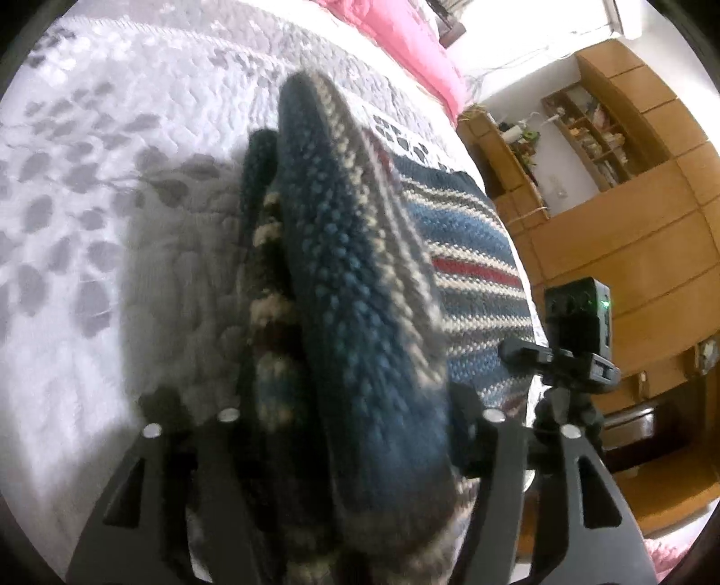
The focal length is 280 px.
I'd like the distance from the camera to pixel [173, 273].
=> 9.7 cm
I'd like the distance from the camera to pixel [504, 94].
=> 160.6 cm
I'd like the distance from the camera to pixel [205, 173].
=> 12.4 cm
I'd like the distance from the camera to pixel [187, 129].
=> 12.3 cm
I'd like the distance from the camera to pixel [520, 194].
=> 154.1 cm
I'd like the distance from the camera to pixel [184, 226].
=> 10.7 cm
